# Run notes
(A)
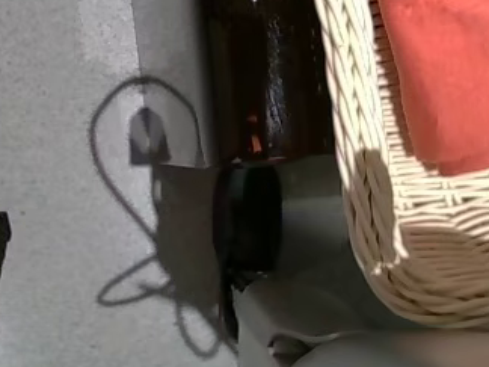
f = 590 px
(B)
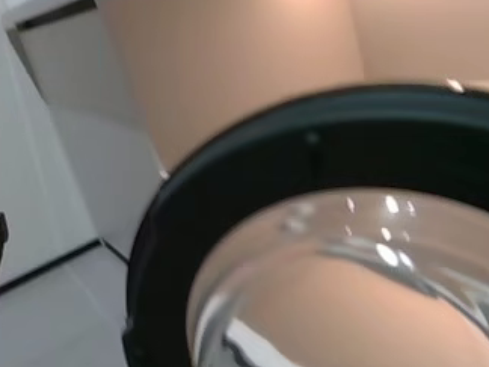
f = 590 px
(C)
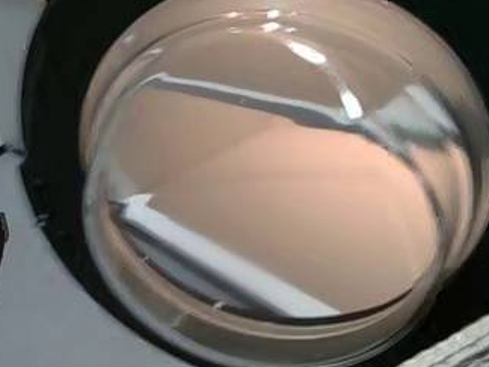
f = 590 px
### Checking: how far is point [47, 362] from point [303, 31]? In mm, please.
818 millimeters.

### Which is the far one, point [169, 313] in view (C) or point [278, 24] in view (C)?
Point [169, 313] in view (C).

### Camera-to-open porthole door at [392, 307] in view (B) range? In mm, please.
346 millimeters.

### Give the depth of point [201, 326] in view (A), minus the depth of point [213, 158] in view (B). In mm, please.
236 millimeters.

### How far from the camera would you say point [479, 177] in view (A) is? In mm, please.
275 millimeters.

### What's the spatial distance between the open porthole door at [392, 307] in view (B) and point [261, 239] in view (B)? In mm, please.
90 millimeters.

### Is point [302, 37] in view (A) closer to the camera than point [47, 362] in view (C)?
Yep.

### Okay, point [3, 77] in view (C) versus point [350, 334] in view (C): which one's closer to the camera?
Point [350, 334] in view (C).

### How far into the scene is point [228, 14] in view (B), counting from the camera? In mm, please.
1039 millimeters.

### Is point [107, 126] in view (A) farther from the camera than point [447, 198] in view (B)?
Yep.

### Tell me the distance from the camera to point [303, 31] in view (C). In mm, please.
347 millimeters.

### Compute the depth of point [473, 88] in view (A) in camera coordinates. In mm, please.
255 millimeters.

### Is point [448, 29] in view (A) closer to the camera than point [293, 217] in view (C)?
Yep.

